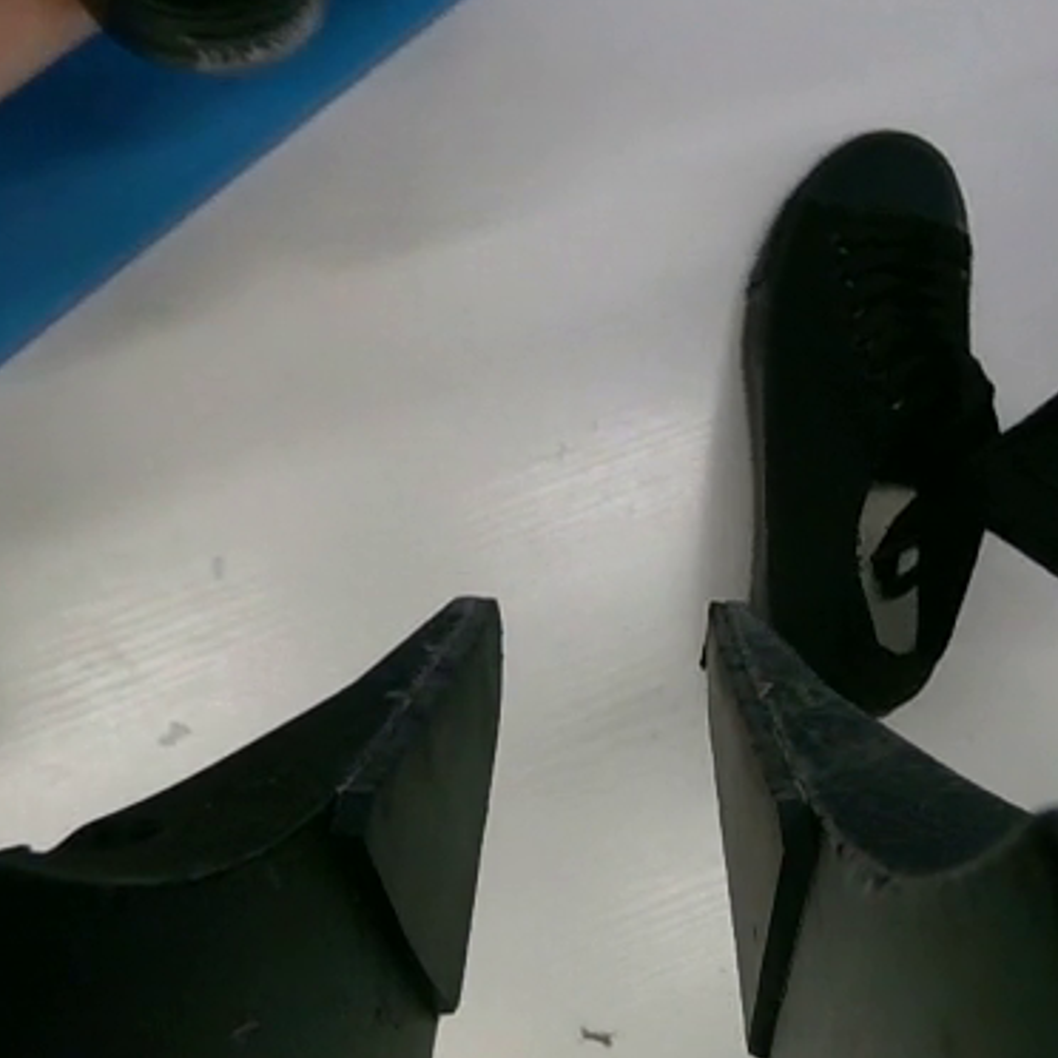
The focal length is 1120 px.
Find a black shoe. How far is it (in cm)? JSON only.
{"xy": [868, 391], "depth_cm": 41.6}
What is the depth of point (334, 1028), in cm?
7.6
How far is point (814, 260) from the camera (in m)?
0.434
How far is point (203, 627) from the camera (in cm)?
39.5
